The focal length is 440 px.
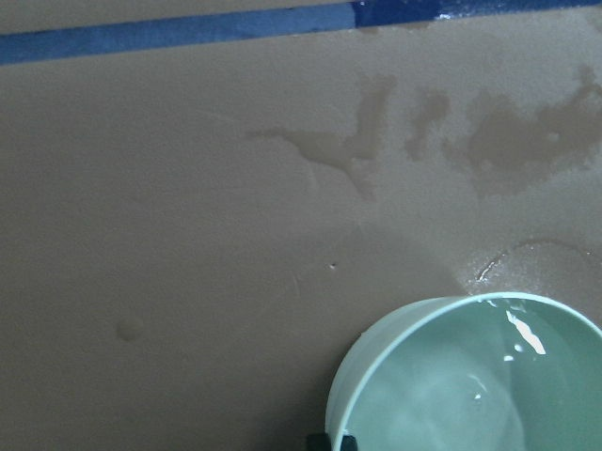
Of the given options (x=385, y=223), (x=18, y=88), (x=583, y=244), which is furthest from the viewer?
(x=583, y=244)

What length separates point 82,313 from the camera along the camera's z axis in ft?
0.519

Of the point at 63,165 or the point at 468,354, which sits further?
the point at 468,354

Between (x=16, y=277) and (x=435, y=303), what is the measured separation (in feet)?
0.520

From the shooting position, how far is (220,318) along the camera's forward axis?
0.555 feet

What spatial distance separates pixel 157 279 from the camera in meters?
0.163

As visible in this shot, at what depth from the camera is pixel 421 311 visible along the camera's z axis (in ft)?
0.582

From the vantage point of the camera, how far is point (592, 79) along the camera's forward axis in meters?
0.191

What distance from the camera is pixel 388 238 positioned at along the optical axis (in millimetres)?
180

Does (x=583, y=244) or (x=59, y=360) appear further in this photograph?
(x=583, y=244)

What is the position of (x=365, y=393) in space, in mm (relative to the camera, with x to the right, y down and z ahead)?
(26, 68, 180)

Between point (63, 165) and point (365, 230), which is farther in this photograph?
point (365, 230)

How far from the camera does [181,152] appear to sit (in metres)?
0.160

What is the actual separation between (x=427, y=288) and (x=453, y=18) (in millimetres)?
111

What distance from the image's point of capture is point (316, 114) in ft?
0.552

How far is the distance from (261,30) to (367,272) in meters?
0.102

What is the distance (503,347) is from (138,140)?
0.558 feet

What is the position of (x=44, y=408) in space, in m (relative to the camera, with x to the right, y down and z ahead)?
(-0.094, 0.066, 0.159)

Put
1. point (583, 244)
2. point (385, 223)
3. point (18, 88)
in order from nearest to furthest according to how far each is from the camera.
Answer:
point (18, 88), point (385, 223), point (583, 244)

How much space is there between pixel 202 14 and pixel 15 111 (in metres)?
0.072

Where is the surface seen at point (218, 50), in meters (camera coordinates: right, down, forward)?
(-0.030, -0.064, 0.158)

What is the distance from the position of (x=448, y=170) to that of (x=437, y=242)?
0.031 meters

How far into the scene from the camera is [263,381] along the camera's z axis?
175 mm
